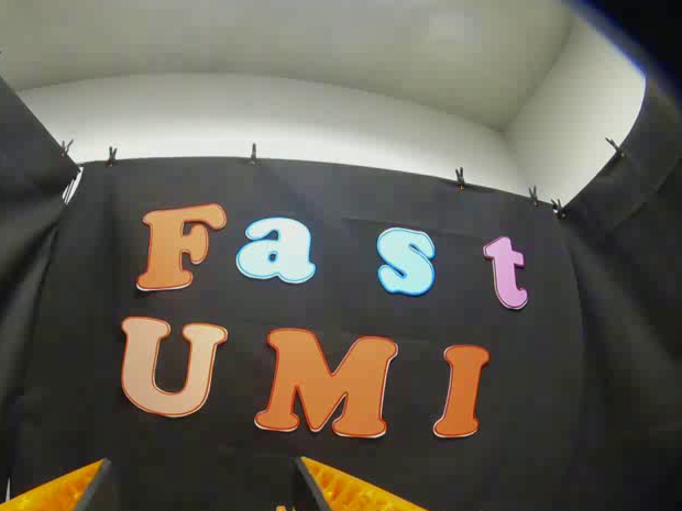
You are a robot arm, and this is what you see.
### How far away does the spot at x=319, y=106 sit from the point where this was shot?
The spot at x=319, y=106 sits about 79.2 in away.

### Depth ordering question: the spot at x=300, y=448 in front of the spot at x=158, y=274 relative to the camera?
Yes.

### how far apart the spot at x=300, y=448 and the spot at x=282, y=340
~12.4 in

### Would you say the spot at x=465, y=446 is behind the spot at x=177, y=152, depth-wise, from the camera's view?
No.

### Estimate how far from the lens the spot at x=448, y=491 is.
I'd estimate 29.9 in.

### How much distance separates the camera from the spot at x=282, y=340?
34.2 in.

